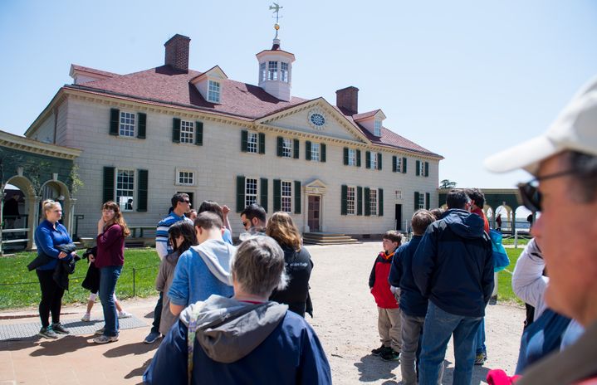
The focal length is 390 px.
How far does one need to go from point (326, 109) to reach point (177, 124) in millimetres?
11027

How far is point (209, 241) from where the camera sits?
3.55m

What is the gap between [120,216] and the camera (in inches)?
251

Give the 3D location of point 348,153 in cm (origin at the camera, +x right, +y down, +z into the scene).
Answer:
(375, -297, 2925)

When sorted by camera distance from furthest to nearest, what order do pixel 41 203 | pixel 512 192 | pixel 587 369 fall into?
pixel 512 192, pixel 41 203, pixel 587 369

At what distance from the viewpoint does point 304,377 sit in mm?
1985

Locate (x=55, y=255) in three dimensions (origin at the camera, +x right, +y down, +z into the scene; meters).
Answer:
(-3.72, 0.97, 5.94)

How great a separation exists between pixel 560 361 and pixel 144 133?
21.7 meters

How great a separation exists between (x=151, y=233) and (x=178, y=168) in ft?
12.4

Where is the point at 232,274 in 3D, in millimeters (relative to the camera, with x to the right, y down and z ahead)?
(-372, 464, 2207)

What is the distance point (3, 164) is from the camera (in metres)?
14.8

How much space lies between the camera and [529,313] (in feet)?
13.1

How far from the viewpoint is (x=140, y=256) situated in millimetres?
14961

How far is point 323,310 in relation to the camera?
816 cm

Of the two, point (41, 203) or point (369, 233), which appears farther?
point (369, 233)

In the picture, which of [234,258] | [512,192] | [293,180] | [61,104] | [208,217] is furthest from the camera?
[512,192]

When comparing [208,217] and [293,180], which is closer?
[208,217]

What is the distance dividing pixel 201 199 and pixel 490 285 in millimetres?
19755

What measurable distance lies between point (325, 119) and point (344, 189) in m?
5.35

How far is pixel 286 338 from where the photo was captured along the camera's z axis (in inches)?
76.9

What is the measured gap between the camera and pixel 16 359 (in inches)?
202

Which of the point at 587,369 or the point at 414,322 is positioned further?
the point at 414,322

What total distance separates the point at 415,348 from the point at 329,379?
2.61 meters
